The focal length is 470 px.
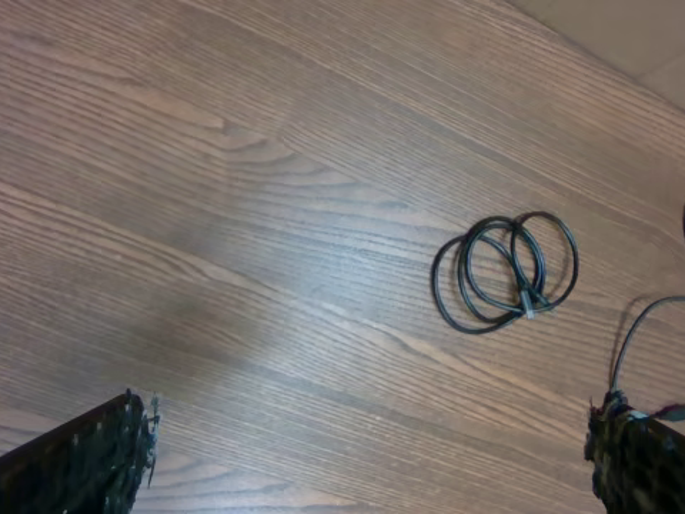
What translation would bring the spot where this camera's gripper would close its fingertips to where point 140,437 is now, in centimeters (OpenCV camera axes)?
(-4.7, 0.3, 0.2)

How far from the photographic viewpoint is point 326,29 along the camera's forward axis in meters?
0.447

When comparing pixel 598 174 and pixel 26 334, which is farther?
pixel 598 174

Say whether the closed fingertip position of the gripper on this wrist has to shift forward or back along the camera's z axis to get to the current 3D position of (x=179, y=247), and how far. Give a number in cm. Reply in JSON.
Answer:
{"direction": "forward", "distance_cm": 31.7}

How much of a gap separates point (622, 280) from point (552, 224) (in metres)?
0.112

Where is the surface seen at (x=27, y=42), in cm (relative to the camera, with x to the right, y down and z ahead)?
(-25.6, -17.5, 39.5)

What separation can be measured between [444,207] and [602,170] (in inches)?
8.06

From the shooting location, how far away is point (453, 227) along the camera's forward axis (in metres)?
0.465

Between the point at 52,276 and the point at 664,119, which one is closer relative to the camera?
the point at 52,276

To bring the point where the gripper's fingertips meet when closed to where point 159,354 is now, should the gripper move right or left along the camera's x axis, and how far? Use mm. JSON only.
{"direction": "left", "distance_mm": 161}

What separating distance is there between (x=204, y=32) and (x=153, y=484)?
396 mm

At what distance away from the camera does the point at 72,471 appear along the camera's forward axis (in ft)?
0.251

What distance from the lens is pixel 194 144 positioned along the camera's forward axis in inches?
16.45

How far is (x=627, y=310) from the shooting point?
506 mm

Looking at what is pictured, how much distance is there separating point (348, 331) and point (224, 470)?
0.529 ft

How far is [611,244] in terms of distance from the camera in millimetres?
505

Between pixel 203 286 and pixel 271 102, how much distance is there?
0.179 m

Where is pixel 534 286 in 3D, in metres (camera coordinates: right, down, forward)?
(0.205, 0.031, 0.480)

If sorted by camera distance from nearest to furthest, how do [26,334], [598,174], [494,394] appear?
[26,334]
[494,394]
[598,174]

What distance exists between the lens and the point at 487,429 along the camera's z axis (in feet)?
1.522

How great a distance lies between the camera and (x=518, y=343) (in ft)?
1.560

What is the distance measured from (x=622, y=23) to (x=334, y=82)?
306mm

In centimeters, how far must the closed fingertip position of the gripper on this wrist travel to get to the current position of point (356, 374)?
35.2

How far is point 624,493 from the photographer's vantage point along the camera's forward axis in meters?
0.084

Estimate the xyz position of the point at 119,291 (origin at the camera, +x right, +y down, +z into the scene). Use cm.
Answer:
(-18.5, 2.9, 40.0)

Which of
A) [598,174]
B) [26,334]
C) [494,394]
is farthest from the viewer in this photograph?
[598,174]
